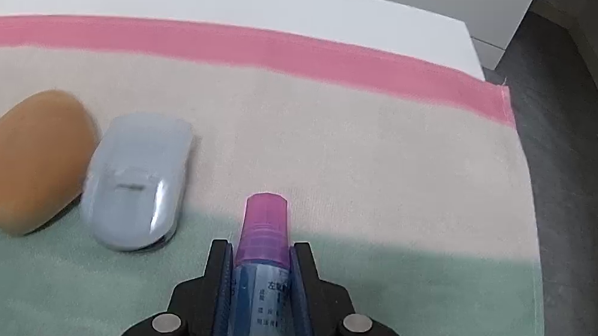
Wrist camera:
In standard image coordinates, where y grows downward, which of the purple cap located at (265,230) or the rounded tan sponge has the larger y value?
The purple cap.
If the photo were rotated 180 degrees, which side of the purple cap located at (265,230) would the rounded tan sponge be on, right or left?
Right.
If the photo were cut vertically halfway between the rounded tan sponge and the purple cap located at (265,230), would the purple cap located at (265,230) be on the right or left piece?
Right.
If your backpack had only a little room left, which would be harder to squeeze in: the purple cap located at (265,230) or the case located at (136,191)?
The case.
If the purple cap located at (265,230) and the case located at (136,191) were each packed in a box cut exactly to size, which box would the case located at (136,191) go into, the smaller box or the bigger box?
The bigger box.
